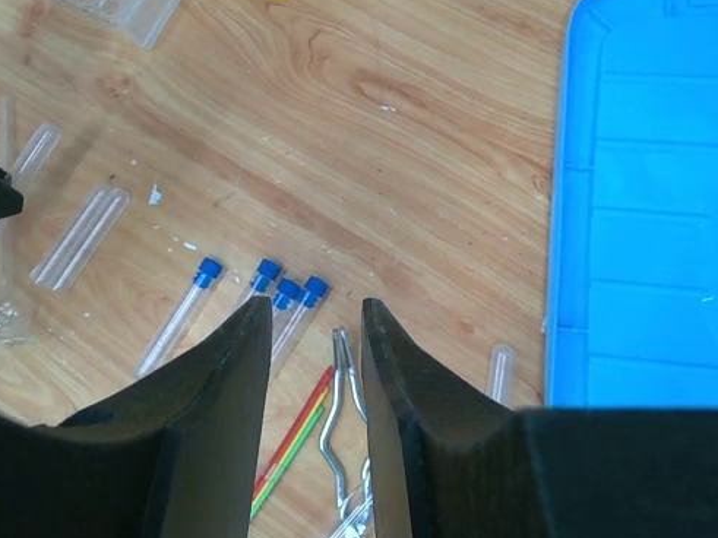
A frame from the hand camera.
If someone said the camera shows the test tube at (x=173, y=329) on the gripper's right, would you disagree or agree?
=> disagree
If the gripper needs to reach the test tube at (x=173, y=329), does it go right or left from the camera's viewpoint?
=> left
